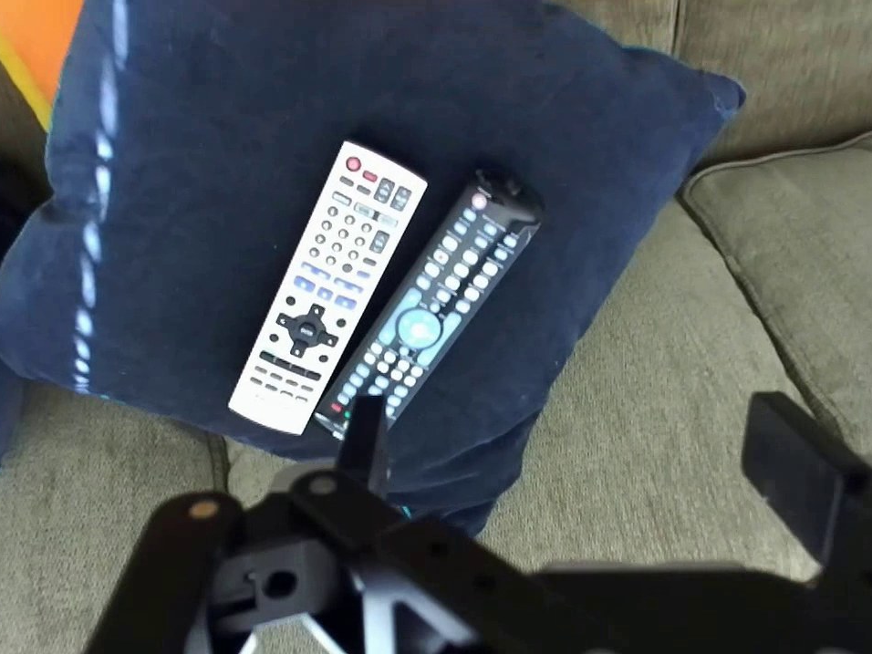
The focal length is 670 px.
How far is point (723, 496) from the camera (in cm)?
58.8
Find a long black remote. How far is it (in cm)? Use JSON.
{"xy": [490, 226], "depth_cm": 37.7}
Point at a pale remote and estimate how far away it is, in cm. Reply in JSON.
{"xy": [364, 208], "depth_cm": 37.4}
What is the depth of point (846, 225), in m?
0.732
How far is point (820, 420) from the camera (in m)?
0.668
